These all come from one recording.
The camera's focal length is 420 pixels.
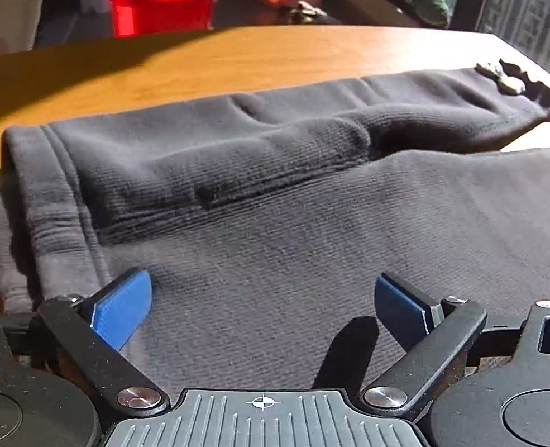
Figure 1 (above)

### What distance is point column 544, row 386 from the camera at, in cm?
6.0

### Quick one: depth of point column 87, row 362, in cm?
7.2

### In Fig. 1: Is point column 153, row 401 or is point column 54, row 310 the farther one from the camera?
point column 54, row 310

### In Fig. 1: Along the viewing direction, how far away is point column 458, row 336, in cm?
8.4

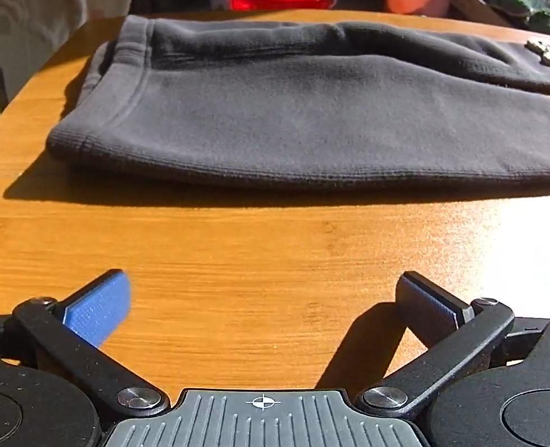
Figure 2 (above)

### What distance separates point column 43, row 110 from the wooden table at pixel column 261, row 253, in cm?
17.6

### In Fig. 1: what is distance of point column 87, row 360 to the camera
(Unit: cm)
7.2

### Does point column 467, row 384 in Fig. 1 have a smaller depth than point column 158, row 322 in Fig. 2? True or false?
True.

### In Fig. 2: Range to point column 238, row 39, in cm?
23.1

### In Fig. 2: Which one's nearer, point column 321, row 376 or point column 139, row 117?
point column 321, row 376

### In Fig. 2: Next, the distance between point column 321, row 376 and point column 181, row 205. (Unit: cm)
9.3

